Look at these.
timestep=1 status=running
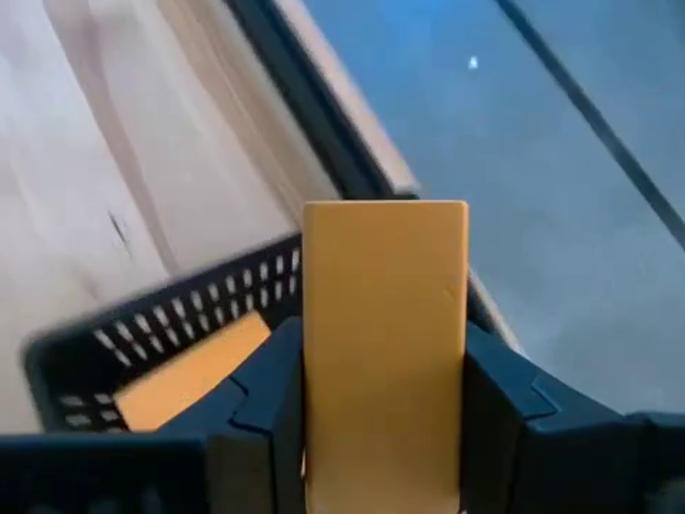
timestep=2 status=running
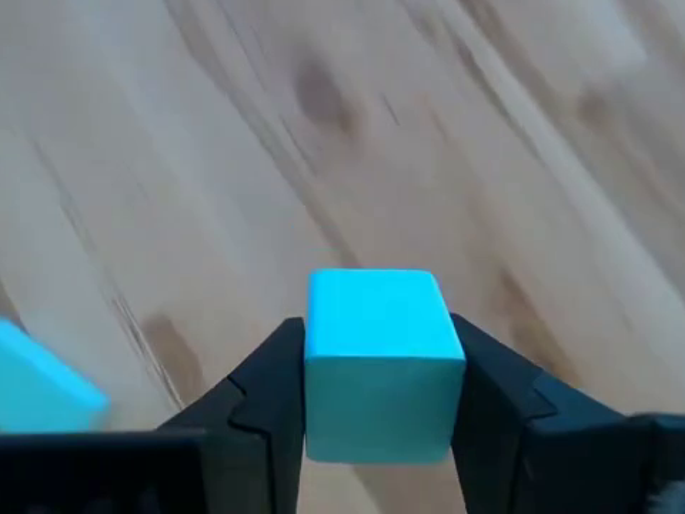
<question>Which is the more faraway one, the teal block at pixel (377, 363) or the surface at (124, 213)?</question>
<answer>the surface at (124, 213)</answer>
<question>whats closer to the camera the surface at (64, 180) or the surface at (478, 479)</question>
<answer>the surface at (478, 479)</answer>
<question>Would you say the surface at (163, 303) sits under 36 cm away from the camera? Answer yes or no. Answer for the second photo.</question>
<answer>yes</answer>
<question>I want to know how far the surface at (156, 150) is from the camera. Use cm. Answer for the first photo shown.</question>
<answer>about 23.5 cm</answer>
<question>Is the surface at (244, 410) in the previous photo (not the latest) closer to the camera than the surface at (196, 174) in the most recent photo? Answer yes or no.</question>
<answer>yes</answer>
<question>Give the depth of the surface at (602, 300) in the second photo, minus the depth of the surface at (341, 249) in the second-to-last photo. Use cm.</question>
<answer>8.8 cm</answer>
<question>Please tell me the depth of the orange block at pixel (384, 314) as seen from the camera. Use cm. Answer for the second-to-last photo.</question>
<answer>about 8.1 cm</answer>
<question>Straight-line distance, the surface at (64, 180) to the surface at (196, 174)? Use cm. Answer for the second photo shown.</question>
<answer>about 5.8 cm</answer>
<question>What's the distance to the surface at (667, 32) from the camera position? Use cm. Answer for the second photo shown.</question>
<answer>about 17.5 cm</answer>
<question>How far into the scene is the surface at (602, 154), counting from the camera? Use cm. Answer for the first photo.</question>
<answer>about 156.5 cm</answer>
